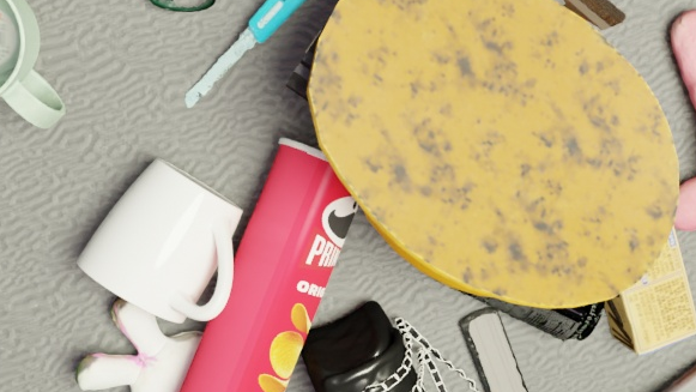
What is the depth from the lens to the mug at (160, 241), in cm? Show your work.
Opposite edges: (105, 216), (230, 295)
Real size parallel to the image plane ≈ 10.0 cm
Size in the image = √((230 - 105)² + (295 - 216)²) = 148 px
Focal length ≈ 1100 px
Depth = focal length · real size / size in the image = 1100 · 10.0 / 148 = 74.3 cm
